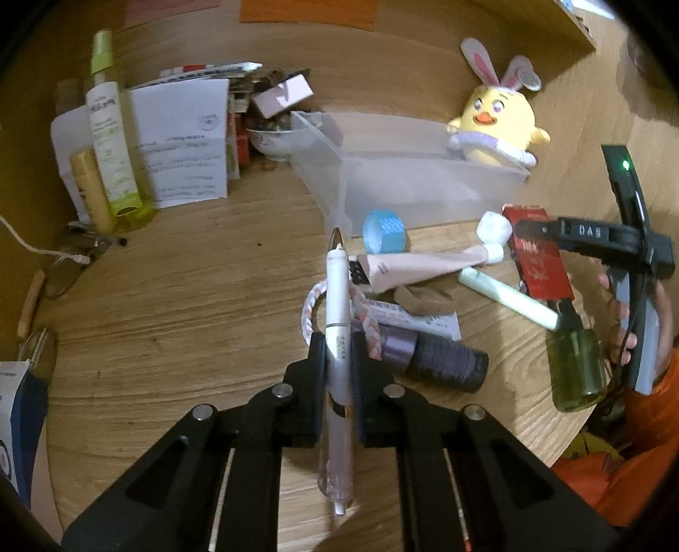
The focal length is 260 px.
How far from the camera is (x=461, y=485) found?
0.162 ft

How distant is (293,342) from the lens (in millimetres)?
154

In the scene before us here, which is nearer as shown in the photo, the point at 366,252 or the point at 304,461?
the point at 304,461

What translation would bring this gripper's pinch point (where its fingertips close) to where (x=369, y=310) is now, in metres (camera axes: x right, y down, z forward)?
(0.017, -0.015, 0.016)

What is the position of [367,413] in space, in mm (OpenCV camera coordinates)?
(8, 41, 70)

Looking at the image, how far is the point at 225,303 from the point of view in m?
0.168

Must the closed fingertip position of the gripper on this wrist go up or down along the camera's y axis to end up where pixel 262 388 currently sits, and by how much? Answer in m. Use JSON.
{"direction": "down", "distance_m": 0.028}

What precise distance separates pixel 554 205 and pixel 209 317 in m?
0.571

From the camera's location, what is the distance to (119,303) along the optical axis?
0.152 m

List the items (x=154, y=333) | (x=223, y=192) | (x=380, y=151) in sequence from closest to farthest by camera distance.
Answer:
(x=154, y=333)
(x=223, y=192)
(x=380, y=151)

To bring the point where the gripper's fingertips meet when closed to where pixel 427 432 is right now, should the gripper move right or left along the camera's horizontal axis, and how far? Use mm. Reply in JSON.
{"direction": "right", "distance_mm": 24}

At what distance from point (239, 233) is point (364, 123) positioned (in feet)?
0.697

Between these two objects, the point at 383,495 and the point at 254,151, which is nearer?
the point at 383,495

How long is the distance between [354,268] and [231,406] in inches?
4.61

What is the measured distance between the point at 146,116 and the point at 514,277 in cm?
39.3

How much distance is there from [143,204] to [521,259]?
38.7cm

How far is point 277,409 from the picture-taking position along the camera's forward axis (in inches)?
2.71

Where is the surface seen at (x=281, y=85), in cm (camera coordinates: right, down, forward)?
(-7.3, -23.8, 26.0)

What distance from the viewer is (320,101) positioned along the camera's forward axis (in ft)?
1.150

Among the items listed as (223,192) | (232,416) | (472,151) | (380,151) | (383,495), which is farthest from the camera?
(472,151)

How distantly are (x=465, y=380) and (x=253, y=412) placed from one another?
0.113 metres

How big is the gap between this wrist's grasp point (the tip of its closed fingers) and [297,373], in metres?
0.044

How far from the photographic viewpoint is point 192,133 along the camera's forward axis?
19.9cm

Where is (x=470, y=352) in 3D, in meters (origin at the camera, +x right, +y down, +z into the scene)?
(0.075, 0.044, 0.132)

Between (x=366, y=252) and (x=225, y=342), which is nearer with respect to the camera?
(x=225, y=342)

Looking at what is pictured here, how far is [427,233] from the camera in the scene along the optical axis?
0.808ft

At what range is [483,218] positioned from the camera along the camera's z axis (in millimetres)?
244
